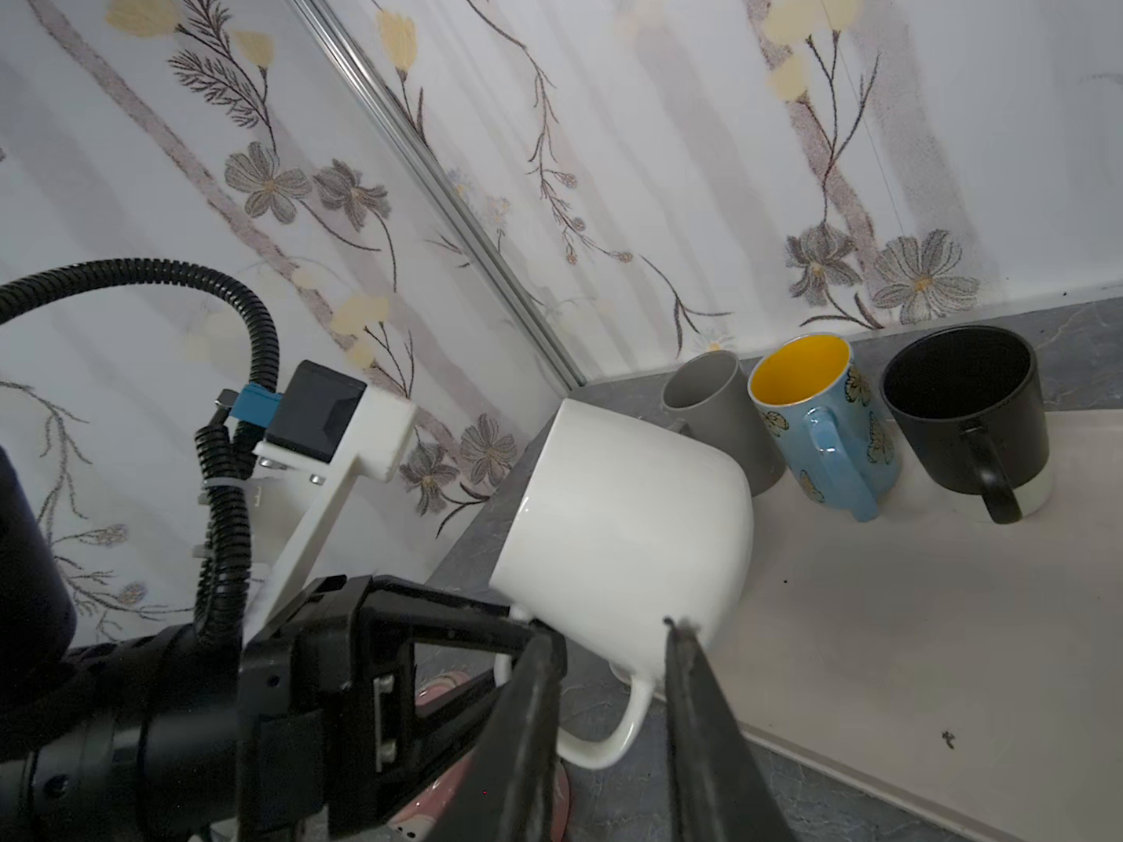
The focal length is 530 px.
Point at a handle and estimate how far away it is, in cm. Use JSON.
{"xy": [999, 496], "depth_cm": 29.8}
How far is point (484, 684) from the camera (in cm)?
21.5
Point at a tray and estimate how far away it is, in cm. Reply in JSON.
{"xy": [1040, 679], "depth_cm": 28.6}
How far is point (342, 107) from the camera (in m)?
0.779
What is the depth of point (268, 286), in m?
0.697
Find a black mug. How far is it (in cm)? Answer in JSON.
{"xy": [962, 395], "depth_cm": 38.3}
